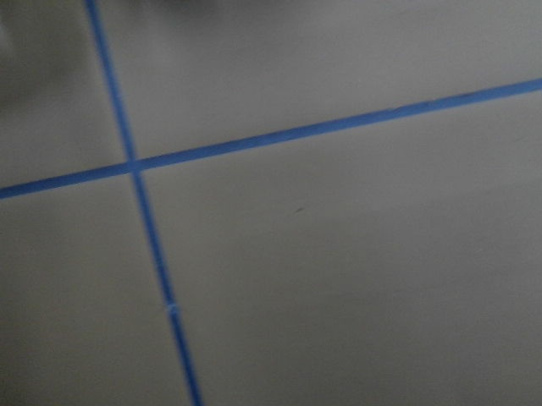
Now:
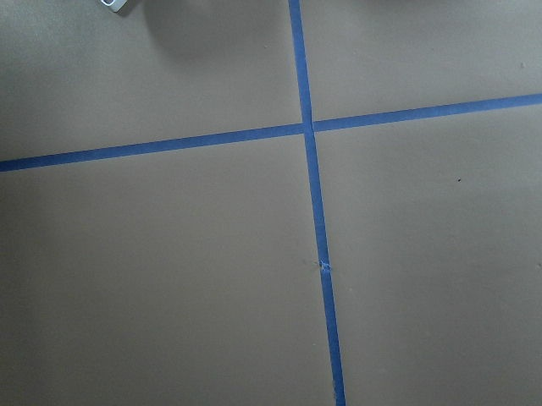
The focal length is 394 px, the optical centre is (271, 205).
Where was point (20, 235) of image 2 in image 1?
out of view
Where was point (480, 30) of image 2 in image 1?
[469, 14]
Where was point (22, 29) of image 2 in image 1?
out of view
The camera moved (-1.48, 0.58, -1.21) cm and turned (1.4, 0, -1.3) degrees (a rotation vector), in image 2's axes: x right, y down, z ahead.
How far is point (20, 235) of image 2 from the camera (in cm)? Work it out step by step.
In image 1: out of view, so can't triangulate
Estimated depth ~ 37.8 cm
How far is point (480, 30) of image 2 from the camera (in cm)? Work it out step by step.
In image 1: (469, 14)
Lens distortion: small
With the camera's turn undone = (469, 14) rotated by (-1.4, 0, 1.3) degrees = (471, 30)
Shift in x = 471 - 480 = -9 px, too small to triangulate
Estimated depth ~ 36.3 cm
